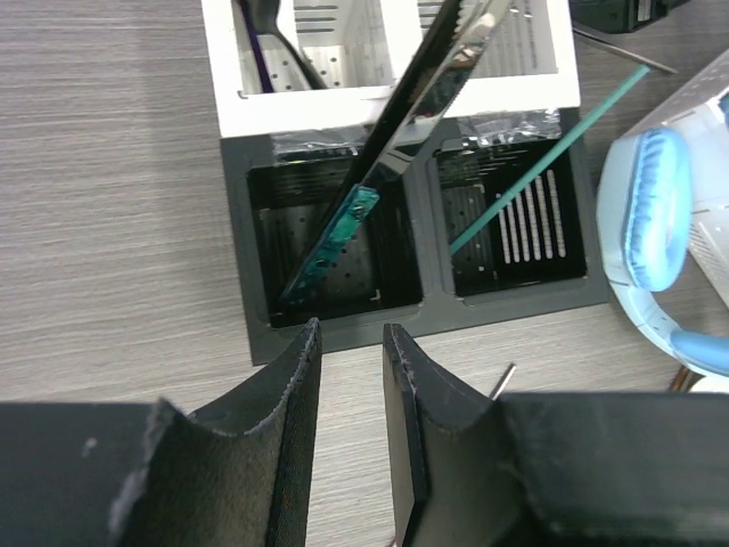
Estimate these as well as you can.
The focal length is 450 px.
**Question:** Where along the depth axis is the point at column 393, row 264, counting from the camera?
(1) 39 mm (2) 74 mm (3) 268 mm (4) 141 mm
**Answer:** 3

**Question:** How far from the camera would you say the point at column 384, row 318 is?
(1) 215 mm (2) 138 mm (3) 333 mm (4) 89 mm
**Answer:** 1

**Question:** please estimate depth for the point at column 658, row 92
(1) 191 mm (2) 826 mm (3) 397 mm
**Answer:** 3

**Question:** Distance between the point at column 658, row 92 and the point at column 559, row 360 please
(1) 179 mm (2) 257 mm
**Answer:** 2

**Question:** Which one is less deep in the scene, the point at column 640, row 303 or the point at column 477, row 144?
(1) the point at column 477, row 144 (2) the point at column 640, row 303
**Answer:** 1

